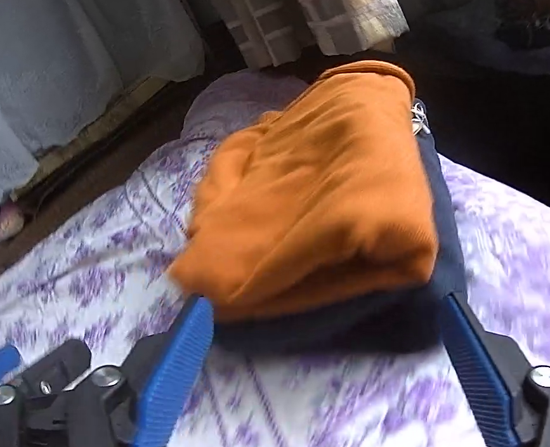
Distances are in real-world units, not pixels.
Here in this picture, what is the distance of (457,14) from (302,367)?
1.491 feet

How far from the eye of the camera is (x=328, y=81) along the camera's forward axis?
284 millimetres

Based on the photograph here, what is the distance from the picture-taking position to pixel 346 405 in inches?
7.55

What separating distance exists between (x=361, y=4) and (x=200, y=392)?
0.373m

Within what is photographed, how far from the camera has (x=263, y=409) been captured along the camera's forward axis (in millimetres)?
210

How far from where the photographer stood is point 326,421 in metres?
0.188

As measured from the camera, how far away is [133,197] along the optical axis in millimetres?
469

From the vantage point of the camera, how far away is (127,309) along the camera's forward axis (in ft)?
1.143

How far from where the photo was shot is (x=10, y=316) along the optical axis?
452 millimetres

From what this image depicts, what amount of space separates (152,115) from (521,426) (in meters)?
0.803

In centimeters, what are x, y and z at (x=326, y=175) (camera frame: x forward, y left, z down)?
(21.2, -2.8, -2.6)

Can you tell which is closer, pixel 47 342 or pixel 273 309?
pixel 273 309

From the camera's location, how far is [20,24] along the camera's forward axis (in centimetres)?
56.7

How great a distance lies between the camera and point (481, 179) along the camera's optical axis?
277mm

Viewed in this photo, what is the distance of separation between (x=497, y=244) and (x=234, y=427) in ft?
0.648

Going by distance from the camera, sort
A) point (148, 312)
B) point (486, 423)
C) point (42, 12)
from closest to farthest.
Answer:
point (486, 423), point (148, 312), point (42, 12)

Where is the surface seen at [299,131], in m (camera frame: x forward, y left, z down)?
(0.264, -0.016, -0.063)

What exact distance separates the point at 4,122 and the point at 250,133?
585 mm

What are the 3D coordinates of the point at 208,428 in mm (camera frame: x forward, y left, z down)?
(213, 44, 124)

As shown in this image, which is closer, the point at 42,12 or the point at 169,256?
the point at 169,256

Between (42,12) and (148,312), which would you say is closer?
(148,312)

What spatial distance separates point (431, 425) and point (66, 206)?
75.9 cm

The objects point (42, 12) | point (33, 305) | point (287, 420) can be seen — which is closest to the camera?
point (287, 420)
